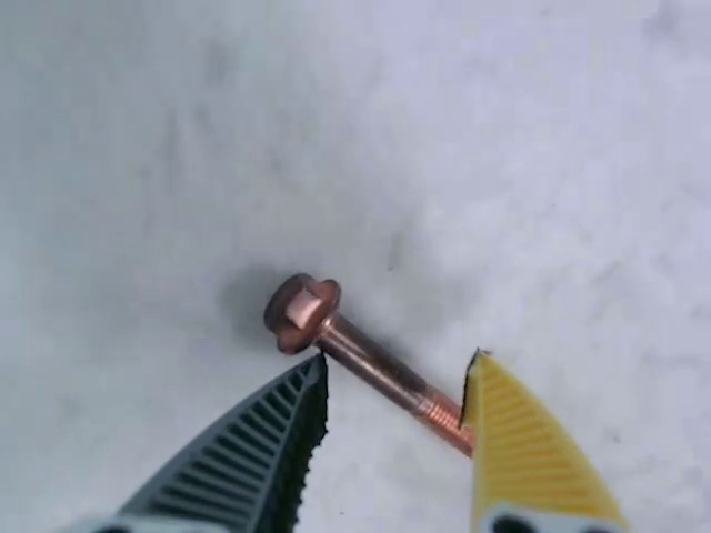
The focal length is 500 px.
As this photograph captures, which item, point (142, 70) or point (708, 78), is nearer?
point (142, 70)

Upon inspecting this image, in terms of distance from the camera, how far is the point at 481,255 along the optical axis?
13.3cm

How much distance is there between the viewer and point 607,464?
0.507 feet

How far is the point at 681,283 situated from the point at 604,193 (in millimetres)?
39

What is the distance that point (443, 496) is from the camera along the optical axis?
0.474ft

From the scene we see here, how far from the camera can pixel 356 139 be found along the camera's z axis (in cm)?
12.1

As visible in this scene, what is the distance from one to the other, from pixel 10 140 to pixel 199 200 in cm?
3.9

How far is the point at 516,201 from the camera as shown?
0.13m

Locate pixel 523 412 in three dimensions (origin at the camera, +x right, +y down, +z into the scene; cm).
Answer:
(3.4, 2.9, 10.2)

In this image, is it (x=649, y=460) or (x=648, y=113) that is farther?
(x=649, y=460)

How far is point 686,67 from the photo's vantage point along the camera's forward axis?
0.439 feet

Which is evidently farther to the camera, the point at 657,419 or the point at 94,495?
the point at 657,419

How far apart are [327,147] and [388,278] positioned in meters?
0.04

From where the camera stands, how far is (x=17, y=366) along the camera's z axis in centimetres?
11.2

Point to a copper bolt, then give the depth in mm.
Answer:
(367,360), 126 mm

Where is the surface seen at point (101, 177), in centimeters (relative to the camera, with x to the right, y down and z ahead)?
(-5.6, -2.0, 11.0)

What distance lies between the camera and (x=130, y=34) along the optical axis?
0.11 m

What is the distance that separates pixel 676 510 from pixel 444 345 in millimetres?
104
